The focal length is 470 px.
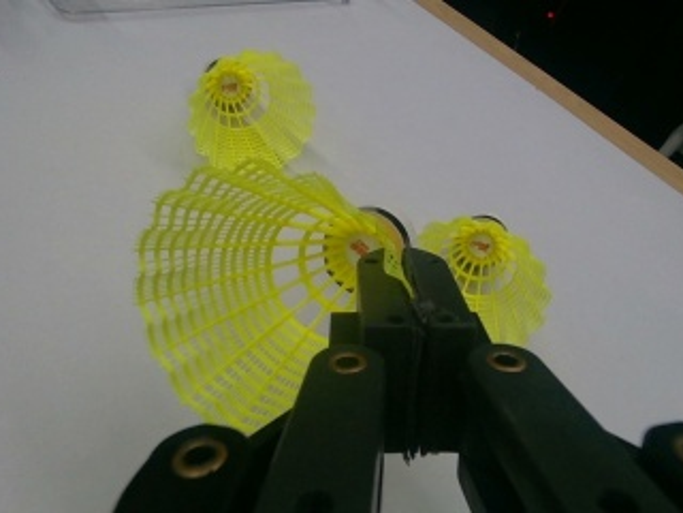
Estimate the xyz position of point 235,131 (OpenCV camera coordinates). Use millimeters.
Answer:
(-57, -67, 252)

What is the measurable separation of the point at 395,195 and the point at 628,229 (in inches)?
6.67

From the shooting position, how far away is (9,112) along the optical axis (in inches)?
9.28

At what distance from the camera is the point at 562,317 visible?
238 millimetres

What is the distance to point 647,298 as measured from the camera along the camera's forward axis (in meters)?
0.266

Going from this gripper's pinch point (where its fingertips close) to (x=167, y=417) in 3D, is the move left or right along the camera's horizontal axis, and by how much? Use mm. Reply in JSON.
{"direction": "left", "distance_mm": 72}

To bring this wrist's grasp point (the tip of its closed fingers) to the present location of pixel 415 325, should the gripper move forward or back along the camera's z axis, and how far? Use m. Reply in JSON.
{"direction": "back", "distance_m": 0.033}

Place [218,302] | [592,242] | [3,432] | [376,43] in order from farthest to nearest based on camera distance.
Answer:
[376,43] → [592,242] → [3,432] → [218,302]

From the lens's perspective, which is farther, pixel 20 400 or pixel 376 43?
pixel 376 43

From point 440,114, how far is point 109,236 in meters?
0.244

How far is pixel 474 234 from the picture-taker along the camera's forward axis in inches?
9.00

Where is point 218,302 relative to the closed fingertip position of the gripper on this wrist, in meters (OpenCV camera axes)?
(-0.045, 0.006, 0.011)

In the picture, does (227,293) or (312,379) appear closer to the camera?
(312,379)

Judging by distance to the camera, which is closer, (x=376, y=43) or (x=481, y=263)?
(x=481, y=263)

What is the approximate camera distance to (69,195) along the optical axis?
211 millimetres

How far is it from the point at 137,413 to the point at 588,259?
25.3cm

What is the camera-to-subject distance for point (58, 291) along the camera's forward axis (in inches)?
7.11

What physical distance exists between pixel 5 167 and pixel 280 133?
0.129 metres

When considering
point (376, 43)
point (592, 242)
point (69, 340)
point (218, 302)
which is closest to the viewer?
point (218, 302)

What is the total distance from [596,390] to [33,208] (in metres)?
0.266

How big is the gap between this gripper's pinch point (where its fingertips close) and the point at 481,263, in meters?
0.134

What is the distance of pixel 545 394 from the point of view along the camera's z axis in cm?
6.2

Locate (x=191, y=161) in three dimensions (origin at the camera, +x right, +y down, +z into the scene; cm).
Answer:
(-7.8, -5.0, 24.5)

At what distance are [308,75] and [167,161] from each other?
0.452 ft

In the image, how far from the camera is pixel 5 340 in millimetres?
164

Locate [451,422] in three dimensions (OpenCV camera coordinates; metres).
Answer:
(0.019, 0.028, 0.078)

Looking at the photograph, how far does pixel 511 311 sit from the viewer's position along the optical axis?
204 mm
